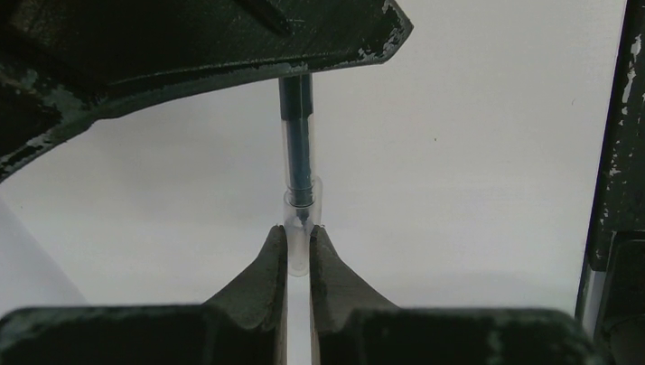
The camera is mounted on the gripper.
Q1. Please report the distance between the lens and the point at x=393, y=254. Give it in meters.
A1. approximately 0.371 m

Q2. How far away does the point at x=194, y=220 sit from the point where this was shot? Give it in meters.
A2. approximately 0.431 m

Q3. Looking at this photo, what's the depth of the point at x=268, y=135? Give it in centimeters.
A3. approximately 32.9 cm

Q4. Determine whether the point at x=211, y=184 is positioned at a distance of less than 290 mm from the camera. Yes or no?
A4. no

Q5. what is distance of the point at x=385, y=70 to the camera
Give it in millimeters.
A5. approximately 267 mm

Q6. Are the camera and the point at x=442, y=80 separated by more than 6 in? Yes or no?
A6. yes

